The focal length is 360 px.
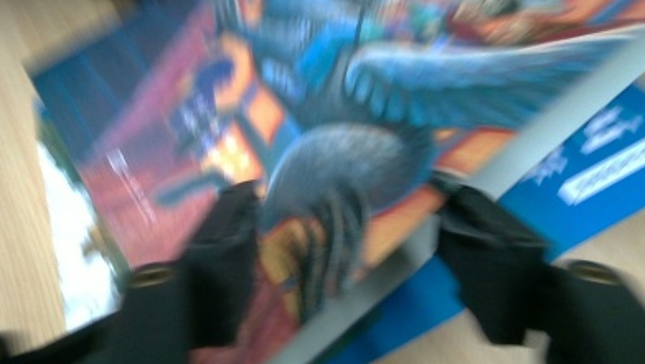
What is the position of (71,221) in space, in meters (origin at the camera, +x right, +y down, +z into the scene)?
(-0.100, 0.016, 0.141)

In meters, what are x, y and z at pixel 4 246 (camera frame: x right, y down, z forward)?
(-0.156, 0.032, 0.171)

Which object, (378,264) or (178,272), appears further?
(378,264)

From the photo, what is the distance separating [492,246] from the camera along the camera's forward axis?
0.07m

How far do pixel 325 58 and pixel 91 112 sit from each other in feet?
0.34

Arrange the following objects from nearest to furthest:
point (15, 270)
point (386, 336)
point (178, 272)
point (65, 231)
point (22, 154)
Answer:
point (178, 272) < point (386, 336) < point (65, 231) < point (15, 270) < point (22, 154)

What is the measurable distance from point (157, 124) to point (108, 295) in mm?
67

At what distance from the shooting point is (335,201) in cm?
10.1

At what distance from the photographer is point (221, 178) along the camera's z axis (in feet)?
0.38

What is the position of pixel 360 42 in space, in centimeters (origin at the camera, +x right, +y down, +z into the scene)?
(1.4, -5.3, 13.5)

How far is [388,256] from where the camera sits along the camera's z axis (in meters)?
0.09

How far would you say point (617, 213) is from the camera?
0.12 m

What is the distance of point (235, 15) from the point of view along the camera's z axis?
0.518ft

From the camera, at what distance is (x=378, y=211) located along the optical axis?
0.318 feet

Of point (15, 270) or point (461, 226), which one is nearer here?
point (461, 226)

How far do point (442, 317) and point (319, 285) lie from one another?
0.05 metres

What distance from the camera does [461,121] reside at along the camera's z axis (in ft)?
0.34

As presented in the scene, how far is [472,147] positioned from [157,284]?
0.280 feet

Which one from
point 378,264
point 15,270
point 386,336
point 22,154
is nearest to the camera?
point 378,264

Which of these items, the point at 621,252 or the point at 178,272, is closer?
the point at 178,272

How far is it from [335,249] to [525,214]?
7.5cm

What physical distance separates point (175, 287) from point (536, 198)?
0.403 feet

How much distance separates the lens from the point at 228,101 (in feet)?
0.44
